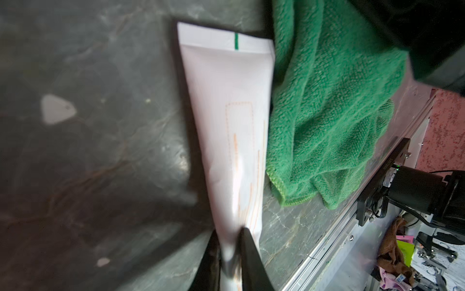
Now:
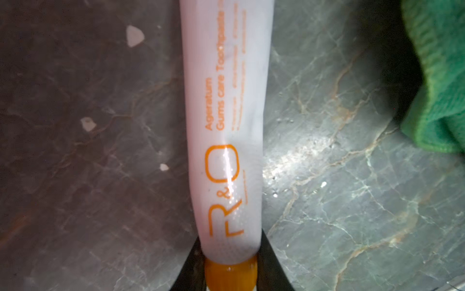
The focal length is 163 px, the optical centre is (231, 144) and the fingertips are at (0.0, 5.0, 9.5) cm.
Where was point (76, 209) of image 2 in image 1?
out of view
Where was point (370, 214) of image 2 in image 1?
[278, 233]
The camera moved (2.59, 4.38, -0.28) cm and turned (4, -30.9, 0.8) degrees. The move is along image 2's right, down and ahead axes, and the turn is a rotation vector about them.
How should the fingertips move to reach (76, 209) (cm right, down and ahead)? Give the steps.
Same point in image 1: out of view, so can't triangulate
Depth by eye ≈ 9.3 cm
Right of the camera ≈ -8.9 cm
Down from the camera ≈ 3.5 cm
From the fingertips = (right, down, depth) − fingertips = (-8.9, 3.5, 9.3) − (0.0, 5.0, 9.5) = (-8.9, -1.5, -0.2) cm
Between the fingers? no
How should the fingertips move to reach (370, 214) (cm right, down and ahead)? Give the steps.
Same point in image 1: (278, 233)
Lens distortion: small
Without the rotation = (278, 233) rotated by (-4, 30.9, -0.8) degrees = (416, 290)
Shift in y = 290 − 214 = 76 px
Pixels from centre = 290 − 144 = 146 px
Depth = (focal length × move down − pixels from centre × move ahead) ÷ shift = (163 × 4.38 − 146 × (-0.28)) ÷ 76 = (713.94 − (-40.88)) ÷ 76 = 754.82 ÷ 76 = 9.9 cm
Right of the camera ≈ 8.5 cm
Down from the camera ≈ 4.0 cm
From the fingertips = (right, down, depth) − fingertips = (8.5, 4.0, 9.9) − (0.0, 5.0, 9.5) = (8.5, -1.0, 0.4) cm
Between the fingers? no
